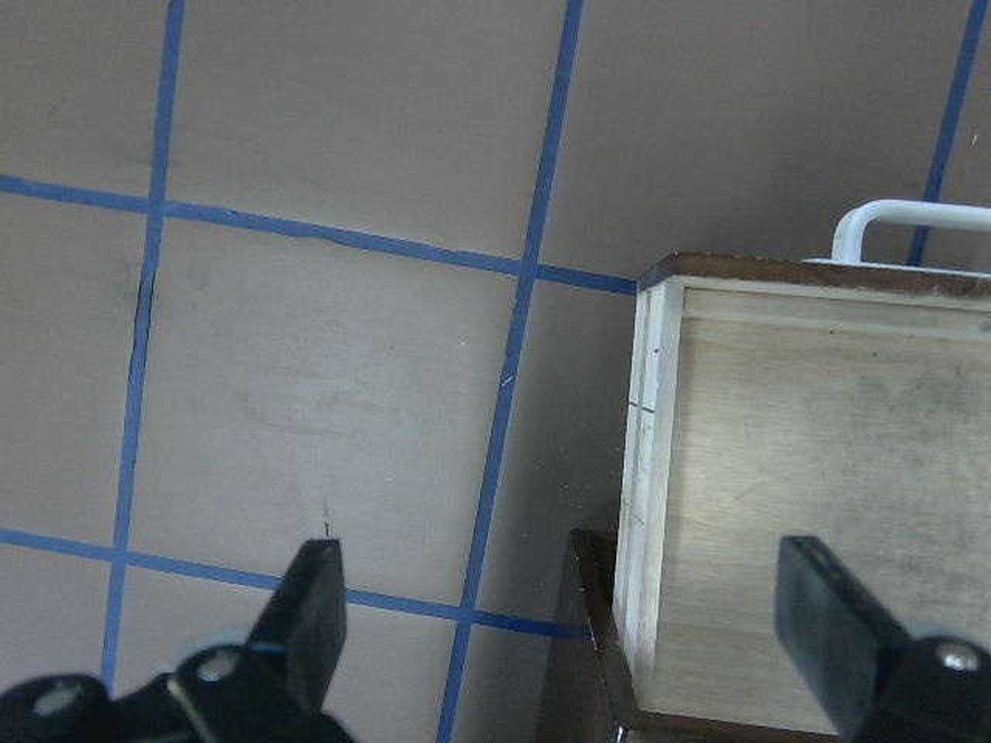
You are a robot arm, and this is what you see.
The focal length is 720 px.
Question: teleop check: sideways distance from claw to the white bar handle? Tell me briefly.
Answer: 0.173 m right, approximately.

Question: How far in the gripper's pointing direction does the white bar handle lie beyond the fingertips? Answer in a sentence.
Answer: I'd say 0.223 m.

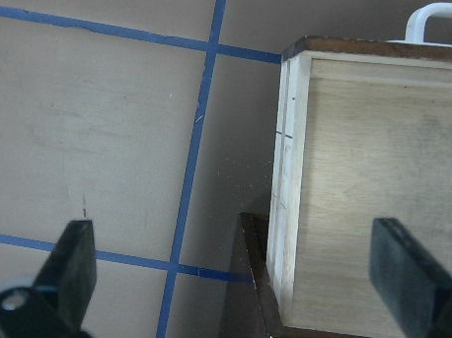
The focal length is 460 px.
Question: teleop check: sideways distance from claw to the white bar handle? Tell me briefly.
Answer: 0.177 m right, approximately.

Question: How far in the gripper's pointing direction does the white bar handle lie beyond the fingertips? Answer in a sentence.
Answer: I'd say 0.228 m.

